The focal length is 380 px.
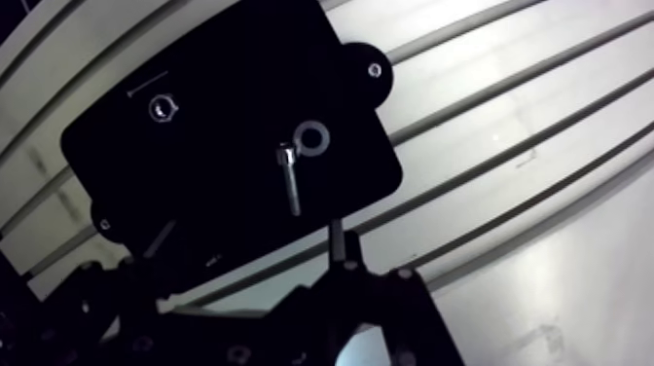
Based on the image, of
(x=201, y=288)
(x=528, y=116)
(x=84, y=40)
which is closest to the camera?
(x=84, y=40)

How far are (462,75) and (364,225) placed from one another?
0.129 m

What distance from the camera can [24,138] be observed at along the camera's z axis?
23.1cm

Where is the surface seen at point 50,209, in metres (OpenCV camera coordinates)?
(-0.230, 0.014, 0.252)

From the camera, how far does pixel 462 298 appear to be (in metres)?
0.290

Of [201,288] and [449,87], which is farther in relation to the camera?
[201,288]

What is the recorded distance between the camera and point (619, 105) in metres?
0.239

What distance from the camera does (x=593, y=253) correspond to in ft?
0.935

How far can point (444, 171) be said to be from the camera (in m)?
0.255

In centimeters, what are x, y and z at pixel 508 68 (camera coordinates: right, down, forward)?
(12.9, -8.7, 22.7)

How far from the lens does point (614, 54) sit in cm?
22.1

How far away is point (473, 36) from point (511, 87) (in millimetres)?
49

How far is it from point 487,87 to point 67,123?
30.6 cm

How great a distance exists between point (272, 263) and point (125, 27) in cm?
20.2

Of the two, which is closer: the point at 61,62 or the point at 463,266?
the point at 61,62

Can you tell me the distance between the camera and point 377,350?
0.309 meters

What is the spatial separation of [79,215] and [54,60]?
12.4cm

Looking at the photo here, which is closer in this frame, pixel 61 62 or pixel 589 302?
pixel 61 62

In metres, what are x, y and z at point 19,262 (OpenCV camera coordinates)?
(-0.297, 0.068, 0.271)

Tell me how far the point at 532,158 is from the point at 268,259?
0.218 meters

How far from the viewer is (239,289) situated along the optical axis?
28.8 centimetres

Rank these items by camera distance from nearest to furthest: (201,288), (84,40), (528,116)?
(84,40) → (528,116) → (201,288)

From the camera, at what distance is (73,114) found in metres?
0.224
